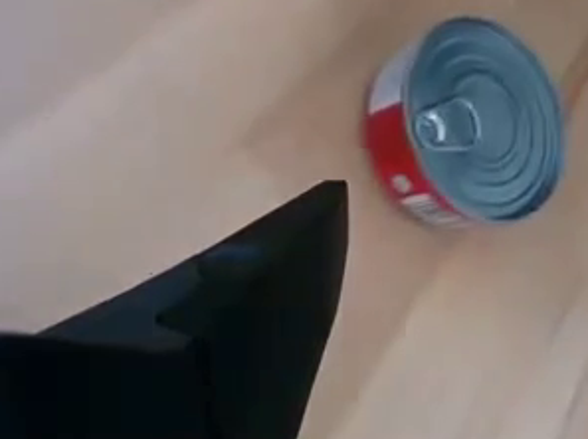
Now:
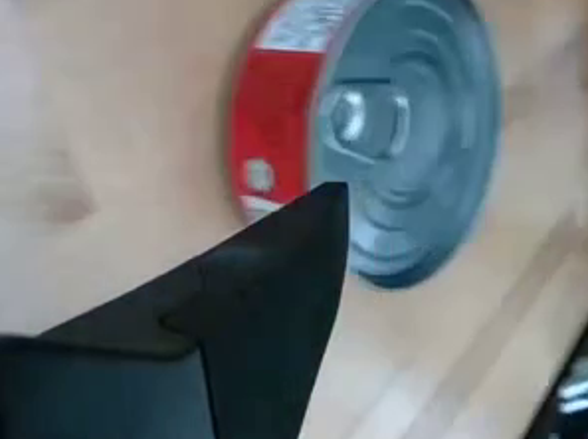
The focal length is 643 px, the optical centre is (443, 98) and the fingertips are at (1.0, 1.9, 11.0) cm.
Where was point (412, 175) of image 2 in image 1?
[501, 145]
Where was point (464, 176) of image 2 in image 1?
[541, 134]
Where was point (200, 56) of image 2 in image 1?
[344, 132]
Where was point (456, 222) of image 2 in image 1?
[550, 164]
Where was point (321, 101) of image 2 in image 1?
[414, 127]
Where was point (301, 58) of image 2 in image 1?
[392, 109]
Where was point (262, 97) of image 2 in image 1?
[381, 140]
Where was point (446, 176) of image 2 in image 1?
[527, 138]
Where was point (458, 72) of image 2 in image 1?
[500, 68]
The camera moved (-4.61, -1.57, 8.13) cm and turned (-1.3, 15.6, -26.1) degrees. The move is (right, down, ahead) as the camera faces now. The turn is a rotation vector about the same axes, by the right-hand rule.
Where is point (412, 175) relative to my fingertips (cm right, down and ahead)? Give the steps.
Match in image 1: (501, 145)
Lens distortion: small
With the camera's turn undone = (501, 145) rotated by (1.3, -15.6, 26.1) degrees = (307, 113)
Disparity in x = 307 - 412 = -105 px
Pixels from centre = 307 - 443 = -136 px
Depth = (focal length × move right - pixels from centre × move ahead) / disparity = (643 × (-4.61) - (-136) × 8.13) / (-105) = (-2964.23 - (-1105.68)) / (-105) = -1858.55 / (-105) = 17.7 cm
Right of the camera = (x - centre x) × depth / focal length = (412 - 443) × 17.7 / 643 = -0.9 cm
Down from the camera = (y - centre y) × depth / focal length = (175 - 98) × 17.7 / 643 = 2.1 cm
Offset = (right, down, depth) - fingertips = (-0.9, 2.1, 17.7) - (1.0, 1.9, 11.0) = (-1.9, 0.2, 6.7) cm
Between the fingers? no
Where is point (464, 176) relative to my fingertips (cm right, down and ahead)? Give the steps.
Match in image 1: (541, 134)
Lens distortion: small
With the camera's turn undone = (541, 134) rotated by (1.3, -15.6, 26.1) degrees = (348, 120)
Disparity in x = 348 - 464 = -116 px
Pixels from centre = 348 - 443 = -95 px
Depth = (focal length × move right - pixels from centre × move ahead) / disparity = (643 × (-4.61) - (-95) × 8.13) / (-116) = (-2964.23 - (-772.35)) / (-116) = -2191.88 / (-116) = 18.9 cm
Right of the camera = (x - centre x) × depth / focal length = (464 - 443) × 18.9 / 643 = 0.6 cm
Down from the camera = (y - centre y) × depth / focal length = (176 - 98) × 18.9 / 643 = 2.3 cm
Offset = (right, down, depth) - fingertips = (0.6, 2.3, 18.9) - (1.0, 1.9, 11.0) = (-0.4, 0.4, 7.9) cm
Between the fingers? no
